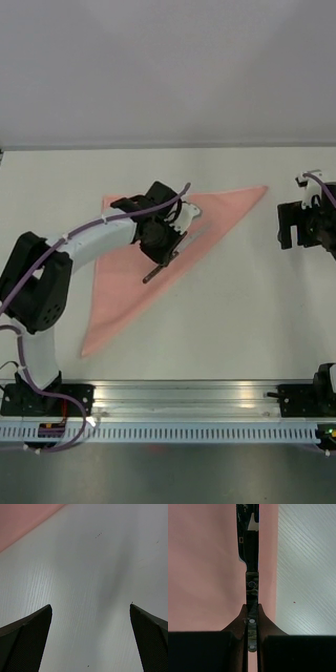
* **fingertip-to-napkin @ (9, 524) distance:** 22.3 cm
